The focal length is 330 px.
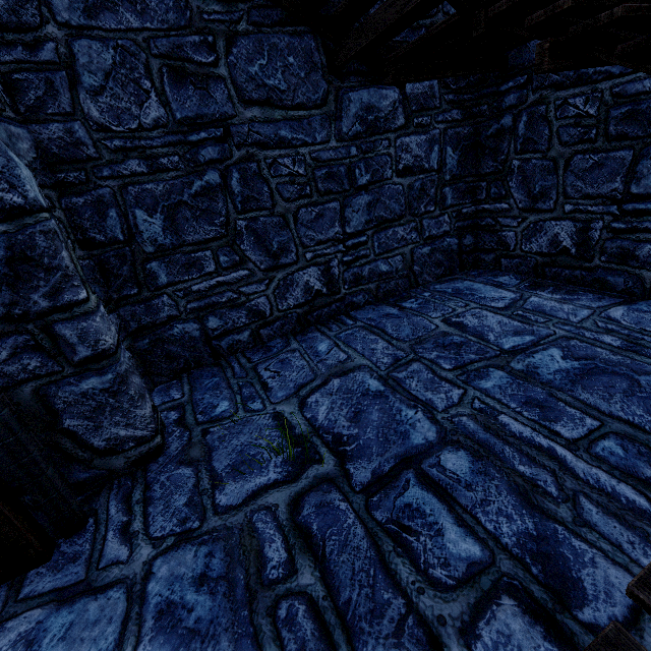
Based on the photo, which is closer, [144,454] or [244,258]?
[144,454]

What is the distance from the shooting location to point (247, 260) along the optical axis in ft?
14.6

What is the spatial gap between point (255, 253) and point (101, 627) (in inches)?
149

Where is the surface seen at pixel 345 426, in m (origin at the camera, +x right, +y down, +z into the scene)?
(0.19, 0.95, 3.04)

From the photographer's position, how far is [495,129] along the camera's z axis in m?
5.07

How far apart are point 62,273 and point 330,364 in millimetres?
2746

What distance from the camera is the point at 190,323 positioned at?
4.40 meters

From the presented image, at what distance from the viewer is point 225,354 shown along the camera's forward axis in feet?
15.5

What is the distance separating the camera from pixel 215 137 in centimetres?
385

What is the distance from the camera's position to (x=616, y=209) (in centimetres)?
405

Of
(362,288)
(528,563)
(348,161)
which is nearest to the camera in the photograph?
(528,563)

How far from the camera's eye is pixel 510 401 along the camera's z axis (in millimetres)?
2949

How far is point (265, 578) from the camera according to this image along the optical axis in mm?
1993

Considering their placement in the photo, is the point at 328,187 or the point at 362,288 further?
the point at 362,288

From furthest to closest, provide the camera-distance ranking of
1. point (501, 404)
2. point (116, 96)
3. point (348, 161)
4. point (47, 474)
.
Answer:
point (348, 161) → point (116, 96) → point (501, 404) → point (47, 474)

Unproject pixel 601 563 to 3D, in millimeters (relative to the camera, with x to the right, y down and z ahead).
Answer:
(1490, 1281, 1756)

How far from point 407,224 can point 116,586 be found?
17.8 feet

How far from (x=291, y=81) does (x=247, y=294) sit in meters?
2.72

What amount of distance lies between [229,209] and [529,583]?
441cm

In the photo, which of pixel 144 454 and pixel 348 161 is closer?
pixel 144 454

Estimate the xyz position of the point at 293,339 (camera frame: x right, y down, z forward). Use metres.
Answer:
(-0.48, 0.21, 4.91)

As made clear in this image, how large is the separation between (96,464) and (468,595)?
9.83 ft

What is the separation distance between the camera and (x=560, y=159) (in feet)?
14.5
